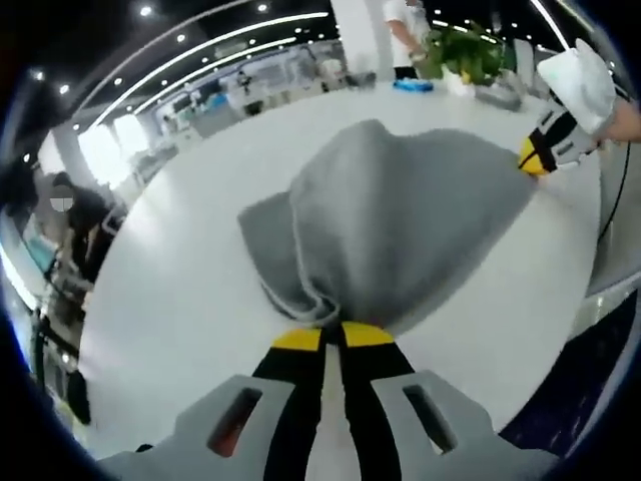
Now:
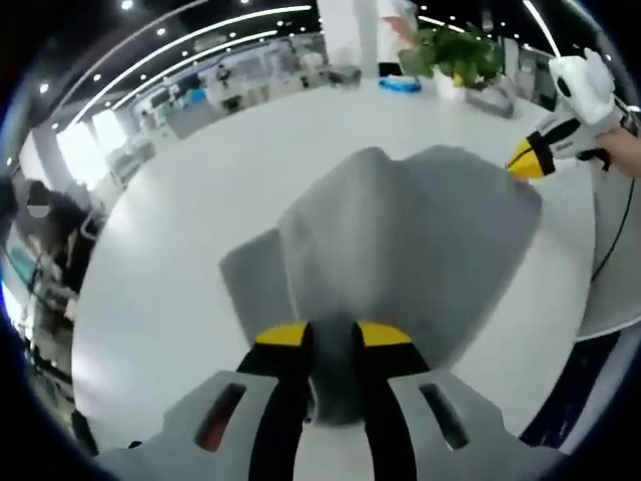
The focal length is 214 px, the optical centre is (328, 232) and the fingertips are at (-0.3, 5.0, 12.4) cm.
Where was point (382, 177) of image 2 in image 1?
[380, 146]
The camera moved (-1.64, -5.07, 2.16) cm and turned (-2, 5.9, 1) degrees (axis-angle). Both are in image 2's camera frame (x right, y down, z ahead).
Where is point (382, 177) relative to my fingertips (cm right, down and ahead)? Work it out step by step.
Match in image 1: (380, 146)
Lens distortion: too large to triangulate
Depth by eye ≈ 17.1 cm
Right of the camera ≈ 4.5 cm
Down from the camera ≈ -4.6 cm
Offset = (right, down, depth) - fingertips = (4.5, -4.6, 17.1) - (-0.3, 5.0, 12.4) = (4.8, -9.6, 4.7) cm
Between the fingers? no
